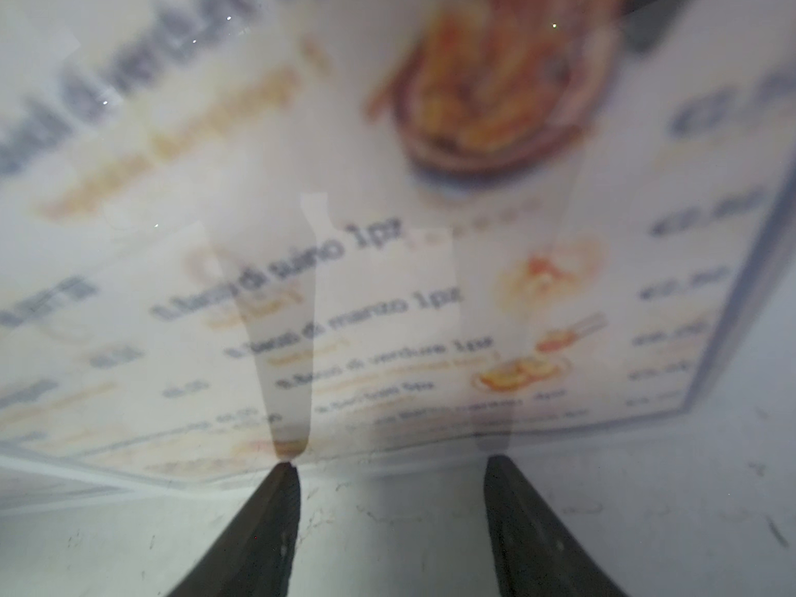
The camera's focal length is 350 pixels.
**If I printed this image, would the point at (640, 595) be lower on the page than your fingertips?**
yes

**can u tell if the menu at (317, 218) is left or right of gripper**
left

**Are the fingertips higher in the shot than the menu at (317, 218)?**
no

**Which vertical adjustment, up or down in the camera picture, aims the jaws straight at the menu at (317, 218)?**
up

